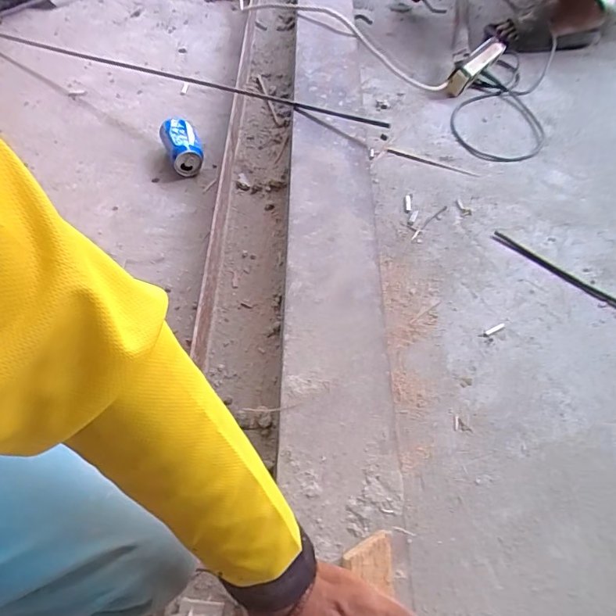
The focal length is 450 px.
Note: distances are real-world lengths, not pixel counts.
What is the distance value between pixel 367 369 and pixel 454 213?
454mm

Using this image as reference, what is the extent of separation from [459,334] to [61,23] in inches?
52.20

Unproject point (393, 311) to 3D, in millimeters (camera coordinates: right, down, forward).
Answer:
(131, 5, 696)

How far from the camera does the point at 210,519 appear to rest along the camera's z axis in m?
0.248

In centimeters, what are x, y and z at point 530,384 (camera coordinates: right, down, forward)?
(30.7, 10.5, 62.5)

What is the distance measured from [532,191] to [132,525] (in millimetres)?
845

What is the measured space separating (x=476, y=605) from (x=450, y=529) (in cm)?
7.5

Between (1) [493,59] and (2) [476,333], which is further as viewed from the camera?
(1) [493,59]

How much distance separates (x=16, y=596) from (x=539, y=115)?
116.7 cm

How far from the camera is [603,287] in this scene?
716mm

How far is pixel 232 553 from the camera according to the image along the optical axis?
0.264 m

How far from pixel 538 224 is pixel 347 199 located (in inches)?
15.28

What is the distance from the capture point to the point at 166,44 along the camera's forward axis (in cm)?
117.7

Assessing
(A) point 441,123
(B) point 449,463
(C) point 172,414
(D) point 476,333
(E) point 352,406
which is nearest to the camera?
(C) point 172,414

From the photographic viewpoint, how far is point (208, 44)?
116.7 cm

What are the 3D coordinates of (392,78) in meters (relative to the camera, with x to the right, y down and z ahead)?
(0.187, -0.510, 1.008)

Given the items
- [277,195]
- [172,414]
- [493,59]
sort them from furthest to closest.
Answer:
[493,59] → [277,195] → [172,414]

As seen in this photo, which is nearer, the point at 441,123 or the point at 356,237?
the point at 356,237

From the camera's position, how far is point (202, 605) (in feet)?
1.486

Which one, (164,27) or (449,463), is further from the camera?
(164,27)

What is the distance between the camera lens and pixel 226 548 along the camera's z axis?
263mm

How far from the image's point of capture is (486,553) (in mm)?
509

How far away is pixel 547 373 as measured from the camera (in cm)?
63.1
